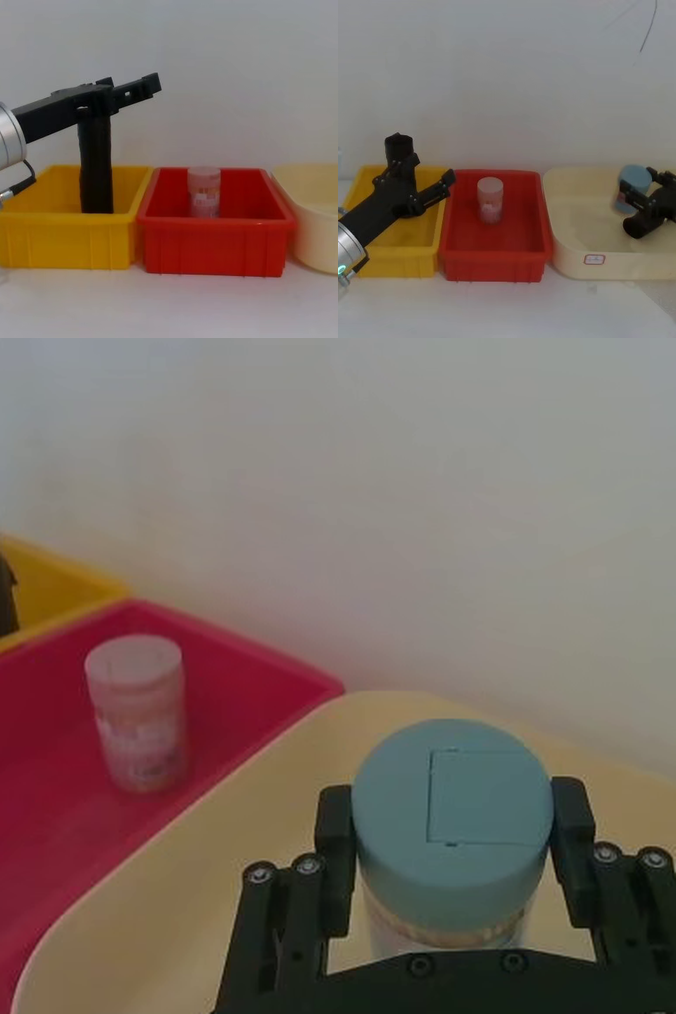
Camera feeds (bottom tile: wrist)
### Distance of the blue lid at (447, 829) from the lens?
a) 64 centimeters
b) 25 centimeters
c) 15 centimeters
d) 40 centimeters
c

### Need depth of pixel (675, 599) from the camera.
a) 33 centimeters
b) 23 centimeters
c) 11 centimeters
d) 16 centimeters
a

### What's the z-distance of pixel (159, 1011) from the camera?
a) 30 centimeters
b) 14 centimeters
a

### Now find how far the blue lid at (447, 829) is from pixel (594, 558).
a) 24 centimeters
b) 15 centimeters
a

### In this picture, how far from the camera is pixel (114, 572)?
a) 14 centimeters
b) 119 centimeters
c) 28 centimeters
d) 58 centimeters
d

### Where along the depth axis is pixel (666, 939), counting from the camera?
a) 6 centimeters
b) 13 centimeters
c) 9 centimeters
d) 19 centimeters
b

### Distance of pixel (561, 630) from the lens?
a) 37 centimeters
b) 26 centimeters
a

